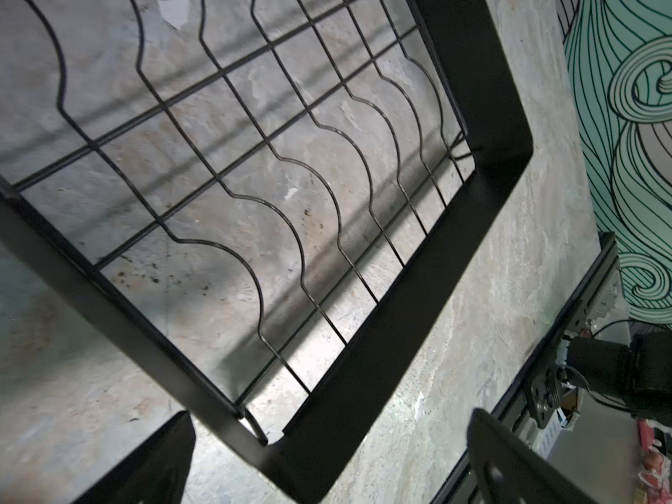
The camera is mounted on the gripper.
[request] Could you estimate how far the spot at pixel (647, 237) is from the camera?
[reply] 20.4 in
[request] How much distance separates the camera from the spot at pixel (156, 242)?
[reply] 5.7 in
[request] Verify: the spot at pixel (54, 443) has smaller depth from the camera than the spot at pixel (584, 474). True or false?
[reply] true
